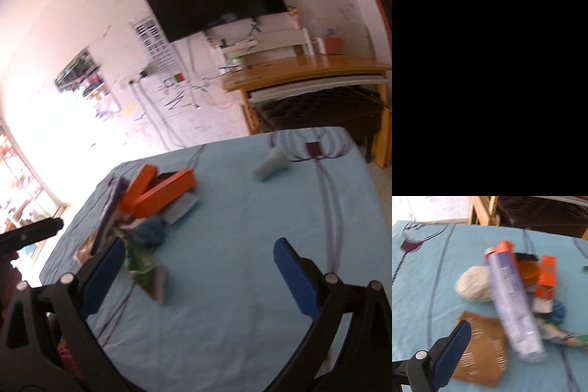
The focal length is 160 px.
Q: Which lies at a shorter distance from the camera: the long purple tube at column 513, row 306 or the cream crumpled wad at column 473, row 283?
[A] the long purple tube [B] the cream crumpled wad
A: [A]
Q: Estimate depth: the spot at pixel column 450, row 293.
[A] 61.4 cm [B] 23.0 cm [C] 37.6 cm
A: [B]
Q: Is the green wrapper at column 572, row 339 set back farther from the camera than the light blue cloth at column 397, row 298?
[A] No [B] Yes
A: [A]
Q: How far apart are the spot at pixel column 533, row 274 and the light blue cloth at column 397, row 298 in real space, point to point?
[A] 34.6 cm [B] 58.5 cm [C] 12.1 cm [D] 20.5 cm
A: [D]
